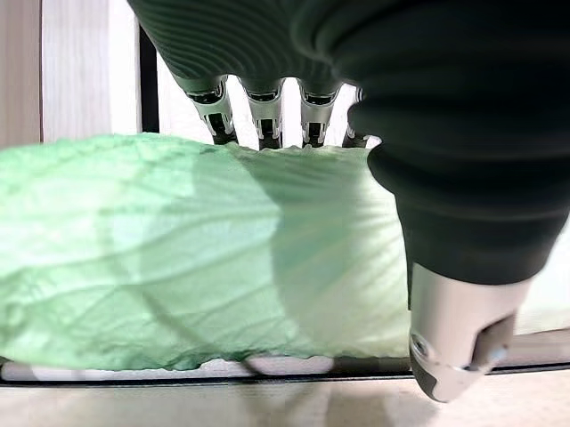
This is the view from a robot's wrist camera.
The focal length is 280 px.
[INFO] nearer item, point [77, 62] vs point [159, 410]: point [159, 410]
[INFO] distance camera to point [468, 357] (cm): 7.5
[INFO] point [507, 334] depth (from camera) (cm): 7.2
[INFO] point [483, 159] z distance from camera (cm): 5.1
